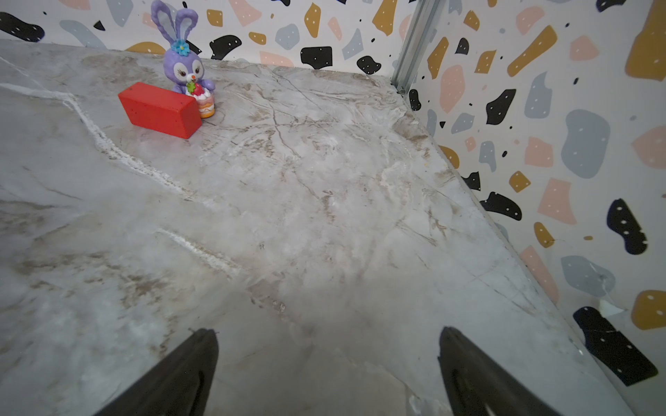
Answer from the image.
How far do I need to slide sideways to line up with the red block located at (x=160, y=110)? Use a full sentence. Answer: Taken left-right from the claw, the red block located at (x=160, y=110) is located 15.6 cm left.
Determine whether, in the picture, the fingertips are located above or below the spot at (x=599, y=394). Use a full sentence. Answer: The fingertips appear above the spot at (x=599, y=394) in the picture.
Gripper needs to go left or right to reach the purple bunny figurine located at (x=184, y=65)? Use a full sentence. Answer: Aligning the TCP with the purple bunny figurine located at (x=184, y=65) requires a shift to the left.
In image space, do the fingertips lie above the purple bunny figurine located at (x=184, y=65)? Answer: No.
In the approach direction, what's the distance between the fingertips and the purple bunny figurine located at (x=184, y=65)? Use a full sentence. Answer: Ignoring sideways offset, the purple bunny figurine located at (x=184, y=65) is ahead of the fingertips along the gripper's pointing direction by 19.9 cm.
